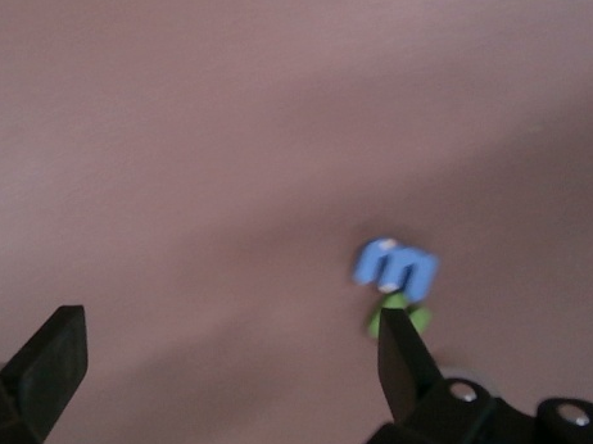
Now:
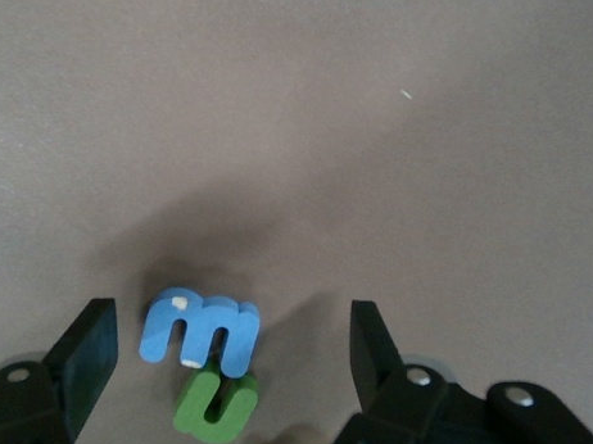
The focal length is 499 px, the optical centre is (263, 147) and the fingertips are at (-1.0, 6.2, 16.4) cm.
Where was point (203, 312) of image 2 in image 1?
[399, 253]
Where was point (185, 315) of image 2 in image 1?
[386, 254]
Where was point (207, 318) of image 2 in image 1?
[401, 258]
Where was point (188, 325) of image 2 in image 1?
[387, 261]
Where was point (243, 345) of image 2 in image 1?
[425, 277]
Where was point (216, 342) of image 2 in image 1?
[404, 276]
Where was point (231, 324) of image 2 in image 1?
[418, 262]
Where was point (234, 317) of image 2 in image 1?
[420, 258]
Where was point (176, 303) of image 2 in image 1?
[381, 246]
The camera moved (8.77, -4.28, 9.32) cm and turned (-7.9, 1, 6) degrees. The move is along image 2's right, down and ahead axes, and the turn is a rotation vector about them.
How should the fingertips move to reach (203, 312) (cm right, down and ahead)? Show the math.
Match in image 1: (399, 253)
Lens distortion: small
Without the rotation = (399, 253) rotated by (7.9, -1, -6) degrees = (394, 169)
Parallax in x = 394 - 203 = 191 px
Pixels from centre = 394 - 263 = 131 px
Depth = (focal length * move right - pixels from centre * move ahead) / parallax = (499 * 8.77 - 131 * 9.32) / 191 = (4376.23 - 1220.92) / 191 = 3155.31 / 191 = 16.5 cm
Right of the camera = (x - centre x) * depth / focal length = (203 - 263) * 16.5 / 499 = -2.0 cm
Down from the camera = (y - centre y) * depth / focal length = (312 - 147) * 16.5 / 499 = 5.5 cm
Offset = (right, down, depth) - fingertips = (-2.0, 5.5, 16.5) - (-1.0, 6.2, 16.4) = (-1.0, -0.7, 0.1) cm
If I closed now, would that point be between the fingertips? yes
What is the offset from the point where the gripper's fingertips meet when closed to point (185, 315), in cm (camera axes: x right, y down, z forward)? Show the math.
Match in image 1: (386, 254)
Lens distortion: small
Without the rotation = (386, 254) rotated by (7.9, -1, -6) degrees = (381, 171)
Parallax in x = 381 - 185 = 196 px
Pixels from centre = 381 - 263 = 118 px
Depth = (focal length * move right - pixels from centre * move ahead) / parallax = (499 * 8.77 - 118 * 9.32) / 196 = (4376.23 - 1099.76) / 196 = 3276.47 / 196 = 16.7 cm
Right of the camera = (x - centre x) * depth / focal length = (185 - 263) * 16.7 / 499 = -2.6 cm
Down from the camera = (y - centre y) * depth / focal length = (315 - 147) * 16.7 / 499 = 5.6 cm
Offset = (right, down, depth) - fingertips = (-2.6, 5.6, 16.7) - (-1.0, 6.2, 16.4) = (-1.6, -0.6, 0.3) cm
If I closed now, would that point be between the fingertips? yes
